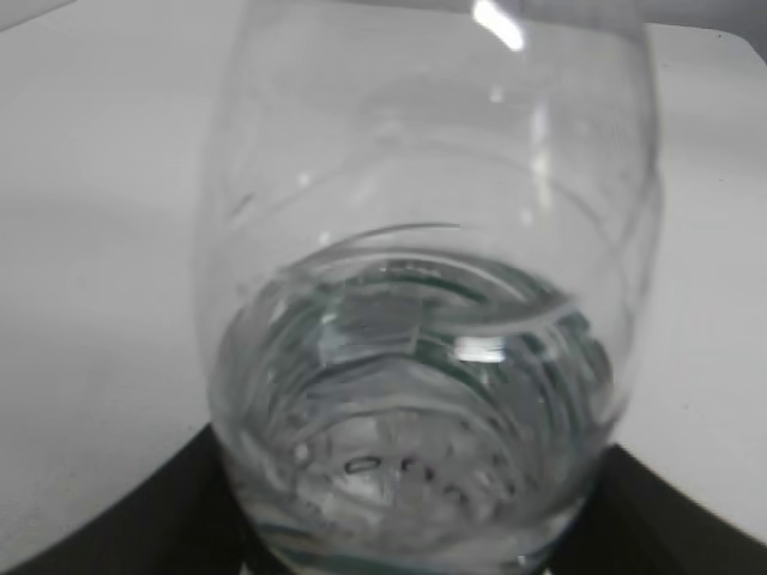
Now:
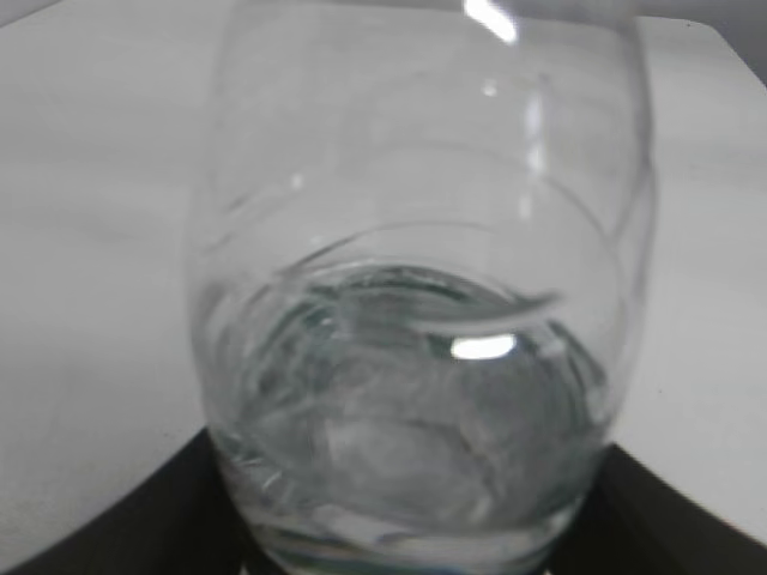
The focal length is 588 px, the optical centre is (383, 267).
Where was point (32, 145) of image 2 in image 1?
[63, 140]
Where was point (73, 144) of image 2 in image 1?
[102, 140]
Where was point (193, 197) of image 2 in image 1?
[217, 195]
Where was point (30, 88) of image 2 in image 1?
[62, 83]
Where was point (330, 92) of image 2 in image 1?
[354, 95]
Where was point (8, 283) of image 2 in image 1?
[37, 275]
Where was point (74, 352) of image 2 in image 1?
[99, 345]
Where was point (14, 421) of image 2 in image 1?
[39, 410]
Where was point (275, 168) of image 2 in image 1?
[298, 169]
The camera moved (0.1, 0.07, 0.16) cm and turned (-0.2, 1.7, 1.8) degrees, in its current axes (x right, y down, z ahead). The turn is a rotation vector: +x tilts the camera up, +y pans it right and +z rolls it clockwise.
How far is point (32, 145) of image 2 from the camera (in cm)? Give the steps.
In image 1: (63, 140)
Lens distortion: small
With the camera's turn undone = (63, 140) rotated by (0.2, -1.7, -1.8) degrees = (36, 146)
Parallax in x = 36 − 32 = 4 px, too small to triangulate
Depth by eye ≈ 33.1 cm
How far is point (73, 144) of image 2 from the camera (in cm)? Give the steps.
In image 1: (102, 140)
Lens distortion: small
With the camera's turn undone = (102, 140) rotated by (0.2, -1.7, -1.8) degrees = (76, 145)
Parallax in x = 76 − 73 = 3 px, too small to triangulate
Depth by eye ≈ 33.3 cm
